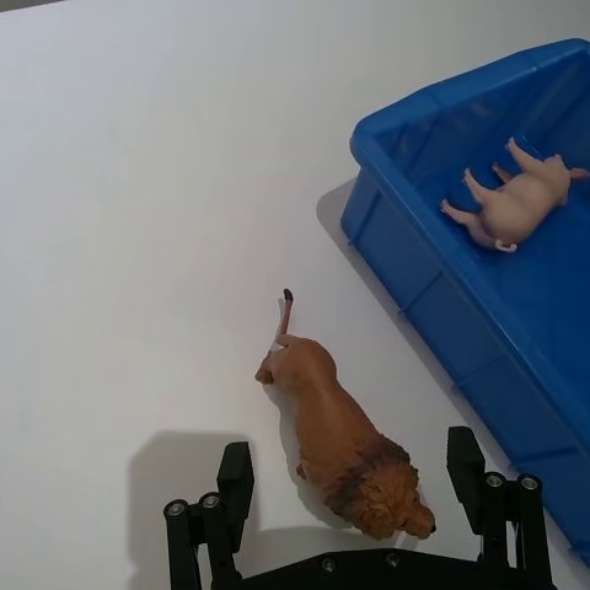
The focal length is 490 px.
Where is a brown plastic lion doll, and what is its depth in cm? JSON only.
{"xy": [318, 396], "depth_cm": 18.0}
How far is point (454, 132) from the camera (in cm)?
25.5
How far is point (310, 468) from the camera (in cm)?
17.7
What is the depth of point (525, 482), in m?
0.154
